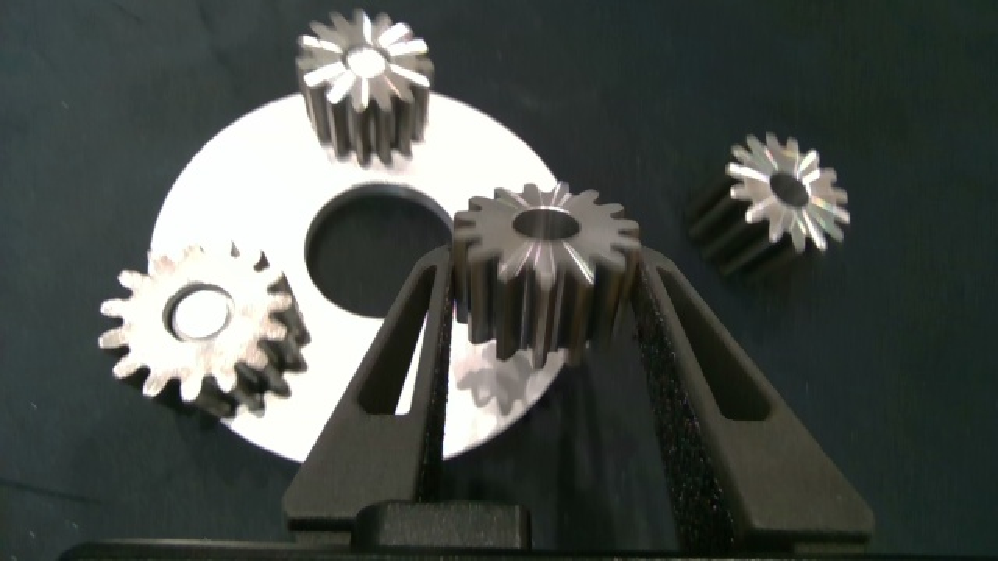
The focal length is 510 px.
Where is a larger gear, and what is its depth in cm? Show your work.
Pixel: (774, 198)
Endpoints: (704, 254), (822, 168)
Size in the image = sqrt((822 - 704)**2 + (254 - 168)**2) = 146 px
Real size ~ 5.4 cm
Distance from the camera = focal length * real size / size in the image = 510 * 5.4 / 146 = 18.9 cm
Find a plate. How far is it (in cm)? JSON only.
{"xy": [234, 172], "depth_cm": 16.4}
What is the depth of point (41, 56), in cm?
17.3
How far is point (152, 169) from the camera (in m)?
0.166
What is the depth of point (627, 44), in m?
0.239
